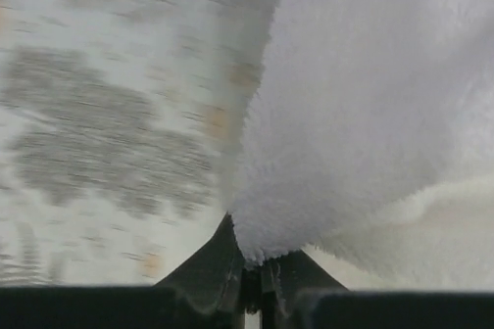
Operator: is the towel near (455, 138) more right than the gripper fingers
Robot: yes
